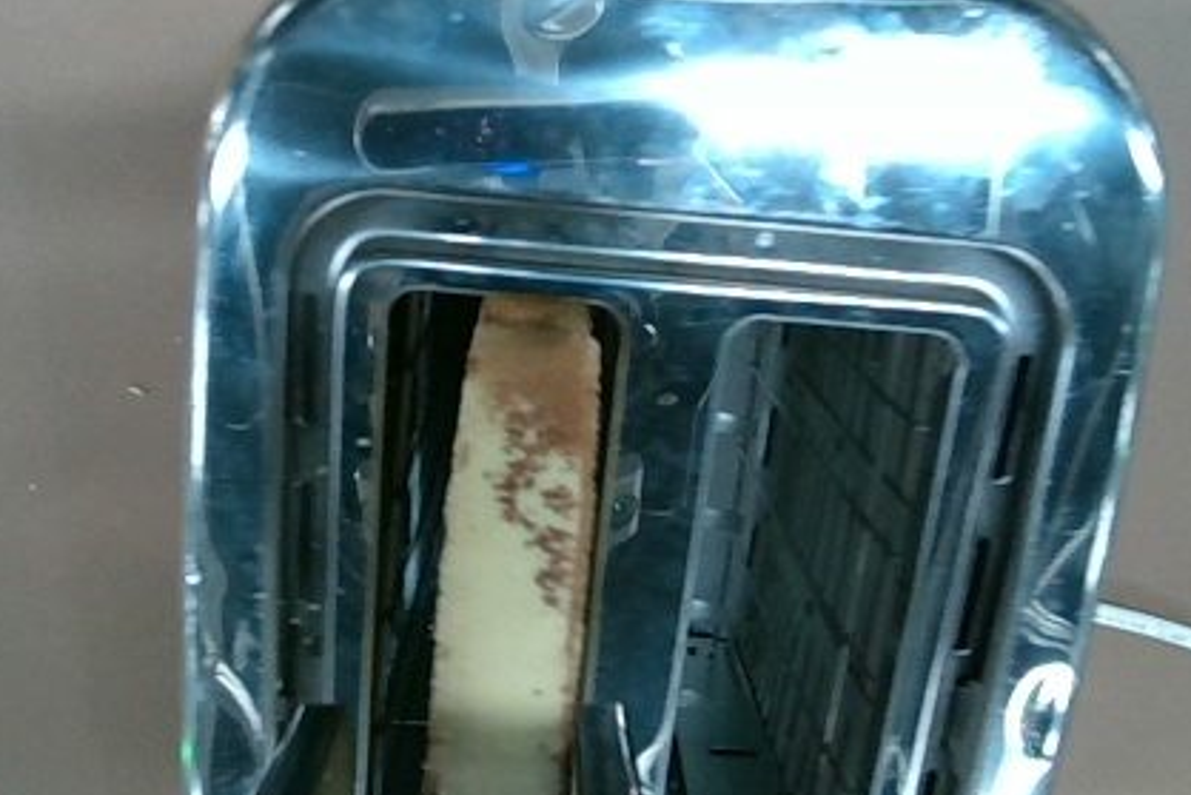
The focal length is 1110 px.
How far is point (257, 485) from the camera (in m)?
0.17
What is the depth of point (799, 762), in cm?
25.3
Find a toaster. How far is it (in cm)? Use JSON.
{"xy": [833, 175], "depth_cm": 15.9}
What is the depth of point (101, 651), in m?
0.38
